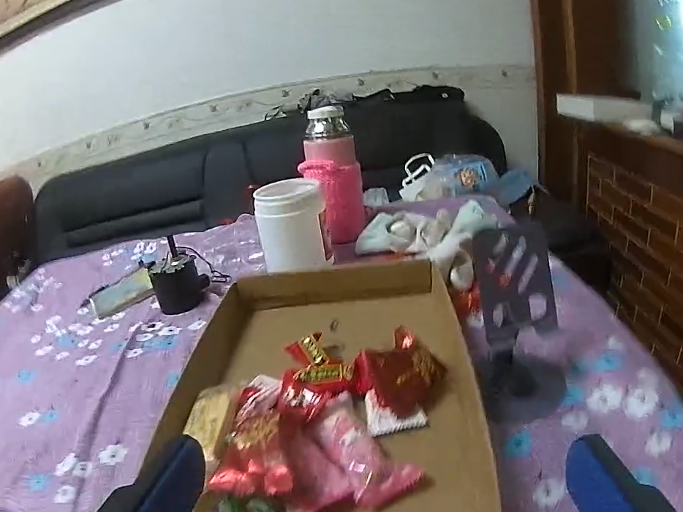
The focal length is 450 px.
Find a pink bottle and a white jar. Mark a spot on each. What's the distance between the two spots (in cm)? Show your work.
Pink bottle: pixel (330, 161), depth ≈ 56.1 cm
White jar: pixel (289, 207), depth ≈ 48.7 cm
Offset in the image plane ≈ 8.6 cm
Depth offset = 56.1 − 48.7 = 7.4 cm
Total distance = √(offset in the image plane² + depth offset²) = √(8.6² + 7.4²) = 11.3 cm
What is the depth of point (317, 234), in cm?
51.7
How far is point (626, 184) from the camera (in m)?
1.021
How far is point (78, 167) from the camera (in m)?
1.548
